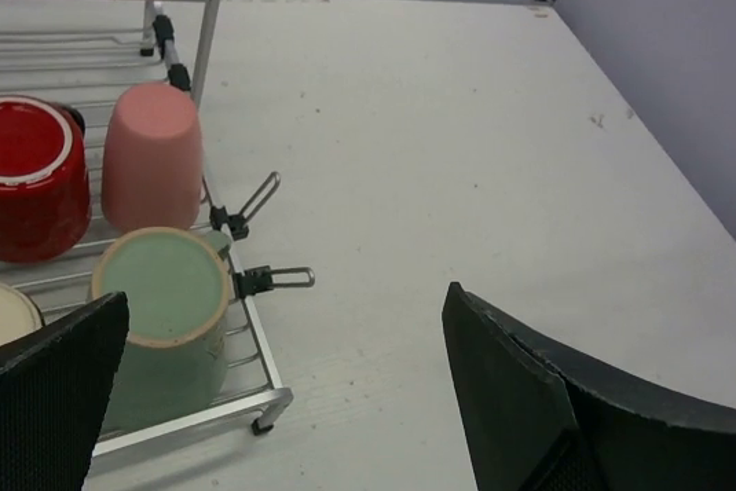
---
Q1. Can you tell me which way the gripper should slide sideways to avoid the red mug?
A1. right

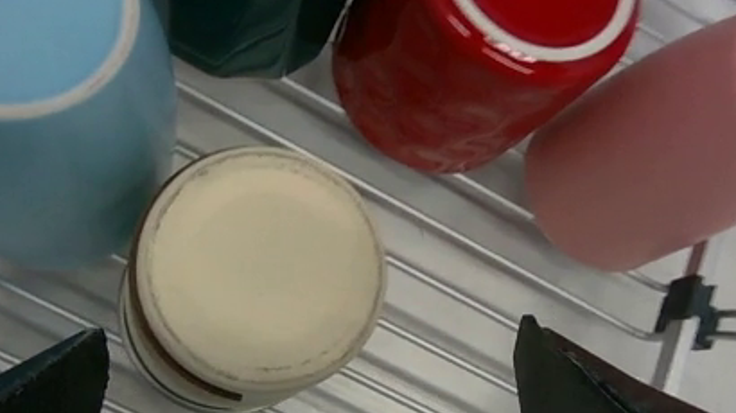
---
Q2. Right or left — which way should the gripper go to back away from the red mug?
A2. left

